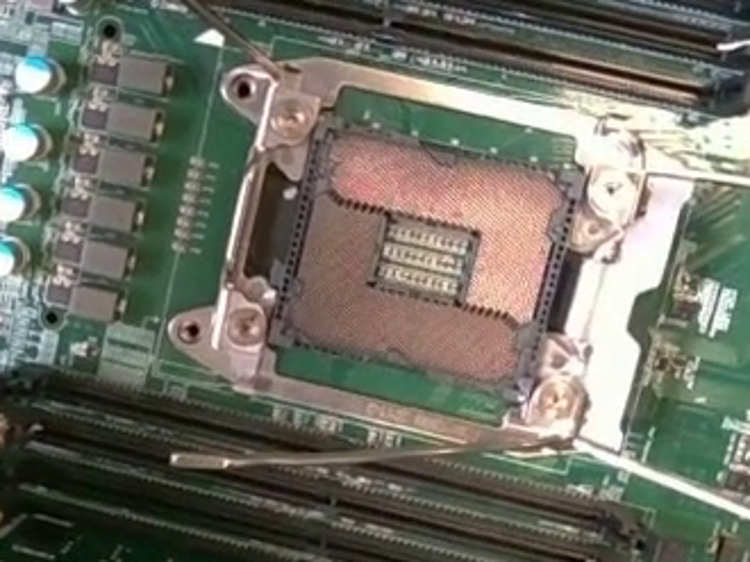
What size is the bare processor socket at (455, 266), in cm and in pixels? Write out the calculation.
Physical size ≈ 5.7 cm
Endpoints: (298, 231), (553, 288)
Apparent size = √((553 - 298)² + (288 - 231)²) = 261 px
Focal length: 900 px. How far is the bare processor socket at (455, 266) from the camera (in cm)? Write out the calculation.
Depth = focal length · physical size / apparent size = 900 · 5.7 / 261 = 19.7 cm
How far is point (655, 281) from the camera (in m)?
0.183
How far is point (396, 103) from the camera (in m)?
0.197
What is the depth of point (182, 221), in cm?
20.3
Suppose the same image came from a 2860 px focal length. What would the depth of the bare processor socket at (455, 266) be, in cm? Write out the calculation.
Depth = focal length · physical size / apparent size = 2860 · 5.7 / 261 = 62.5 cm
